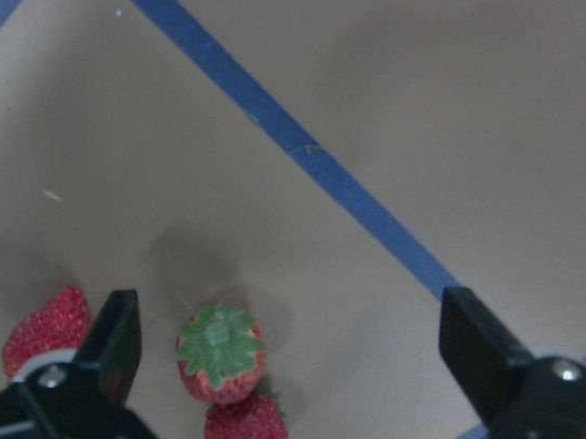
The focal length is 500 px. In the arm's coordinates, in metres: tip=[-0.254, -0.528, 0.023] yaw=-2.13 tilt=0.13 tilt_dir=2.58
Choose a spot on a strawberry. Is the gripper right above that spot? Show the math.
Strawberry: at (220, 348)
Spot straight below the gripper: (285, 270)
Offset right in the picture ≈ -0.022 m
Offset up in the picture ≈ -0.016 m
Picture right, in the arm's axes = (cos(yaw), sin(yaw)) = (cos(-2.13), sin(-2.13)) = (-0.531, -0.848)
Picture up, in the arm's axes = (-sin(yaw), cos(yaw)) = (0.848, -0.531)
Move = offset right × picture right + offset up × picture up = -0.022 × (-0.531, -0.848) + (-0.016) × (0.848, -0.531) = (-0.002, 0.027) m
Goal = tip + move = (-0.254, -0.528) + (-0.002, 0.027) = (-0.256, -0.501) m
Distance to move = √((-0.002)² + 0.027²) = 0.027 m
Lined up (within 0.02 m)? 0.027 ≥ 0.02, so no
